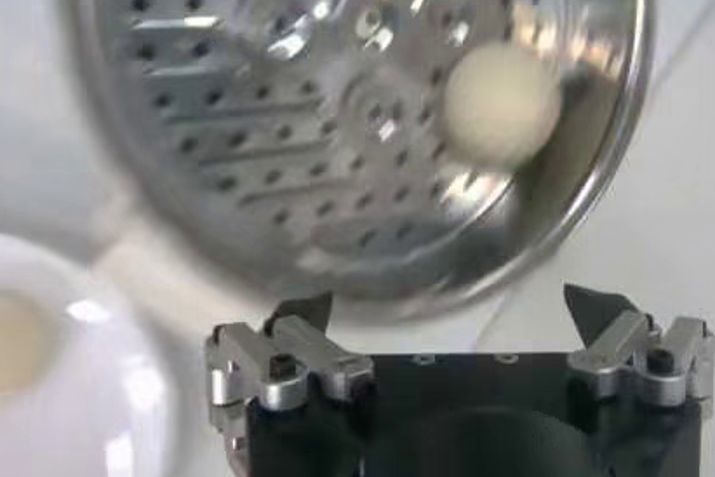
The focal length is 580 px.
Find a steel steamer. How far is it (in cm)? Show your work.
Pixel: (213, 167)
Edge pixels: (86, 78), (646, 78)
Apparent size = 646 - 86 = 560 px
Real size ≈ 28.8 cm
Distance from the camera = focal length · real size / apparent size = 580 · 28.8 / 560 = 29.8 cm
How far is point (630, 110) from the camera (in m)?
0.33
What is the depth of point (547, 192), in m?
0.34
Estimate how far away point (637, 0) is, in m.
0.33
